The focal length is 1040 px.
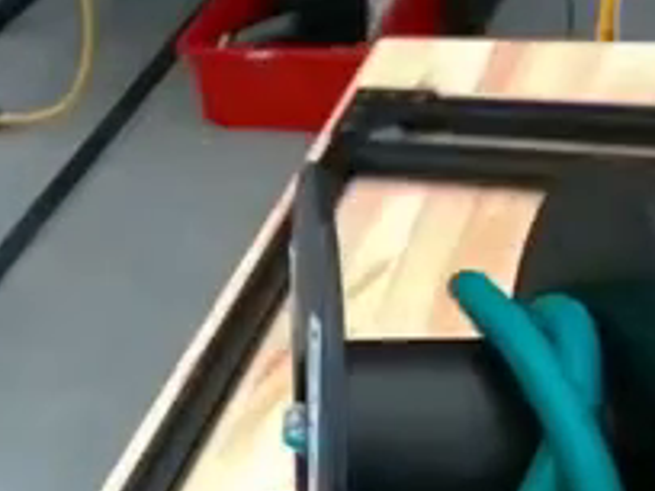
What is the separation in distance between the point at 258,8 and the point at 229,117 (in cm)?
30.9

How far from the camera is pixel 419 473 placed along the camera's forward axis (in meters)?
0.126

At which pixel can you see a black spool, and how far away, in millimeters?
(463, 428), 128 millimeters

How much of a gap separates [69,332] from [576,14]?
133.3 cm

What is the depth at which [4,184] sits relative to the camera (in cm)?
234.5

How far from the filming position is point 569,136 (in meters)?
0.704

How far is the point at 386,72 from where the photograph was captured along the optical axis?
2.701ft

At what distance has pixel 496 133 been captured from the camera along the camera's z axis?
72.4 centimetres

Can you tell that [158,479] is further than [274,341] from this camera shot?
No

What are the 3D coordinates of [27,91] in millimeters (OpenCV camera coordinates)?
(-776, -393, 2667)

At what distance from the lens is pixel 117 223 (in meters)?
2.153

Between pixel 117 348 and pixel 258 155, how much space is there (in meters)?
0.596

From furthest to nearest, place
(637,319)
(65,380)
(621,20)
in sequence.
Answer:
(621,20), (65,380), (637,319)

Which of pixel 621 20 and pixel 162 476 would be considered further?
pixel 621 20

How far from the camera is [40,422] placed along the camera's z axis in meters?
1.726

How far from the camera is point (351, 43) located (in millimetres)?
2324

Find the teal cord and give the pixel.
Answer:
[560, 441]

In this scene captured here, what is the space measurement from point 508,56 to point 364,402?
716 millimetres

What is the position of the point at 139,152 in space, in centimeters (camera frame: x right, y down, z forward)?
(-42.7, -20.6, 234.9)
